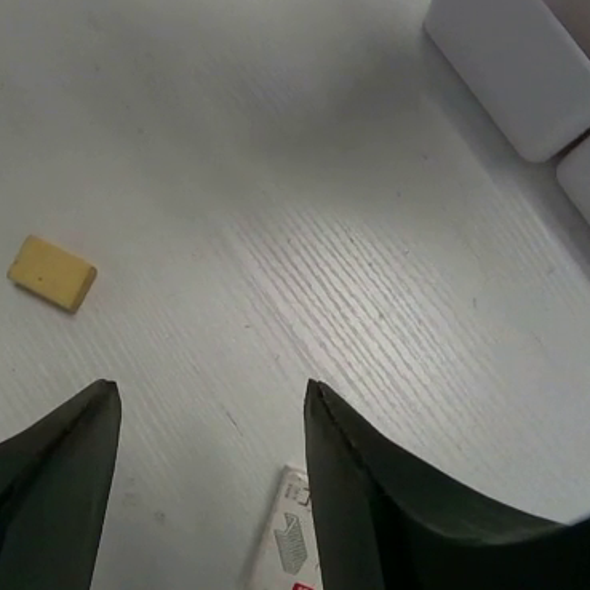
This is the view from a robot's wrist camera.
<question>Relative to where the hand is now, is the white eraser @ (288, 562) left or right?</question>
<answer>Right</answer>
<question>What's the camera's distance to the white eraser @ (288, 562), in millimeters?</question>
<answer>Approx. 251 millimeters</answer>
